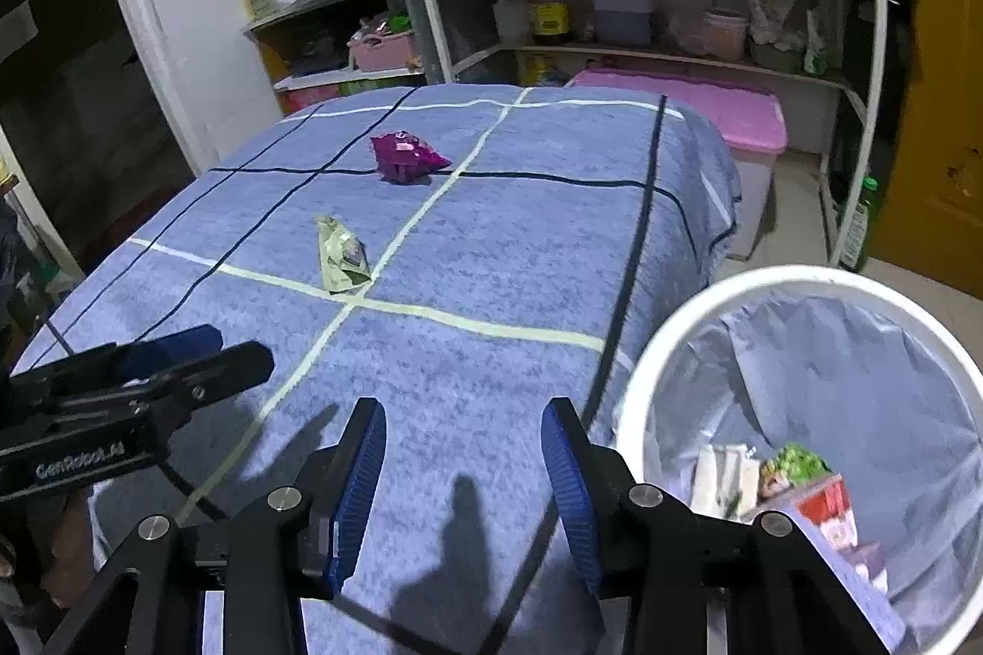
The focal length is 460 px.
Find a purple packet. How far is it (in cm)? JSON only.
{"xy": [407, 157], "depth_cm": 35.3}
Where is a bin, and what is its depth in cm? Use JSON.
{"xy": [821, 356], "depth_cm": 22.6}
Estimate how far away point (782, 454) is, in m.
0.245
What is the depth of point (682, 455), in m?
0.265
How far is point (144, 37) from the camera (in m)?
1.004
